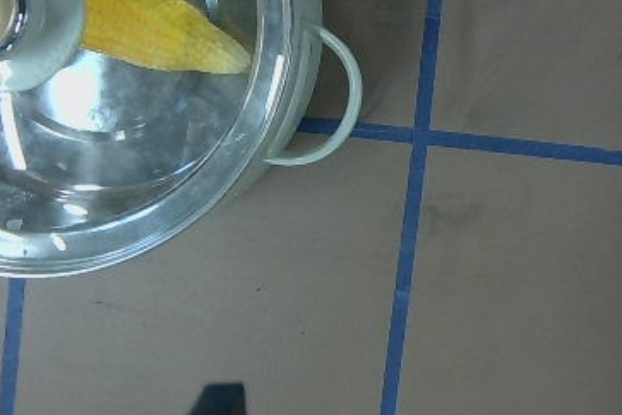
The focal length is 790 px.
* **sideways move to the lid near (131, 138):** 17.1 cm left
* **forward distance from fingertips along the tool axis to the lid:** 27.2 cm
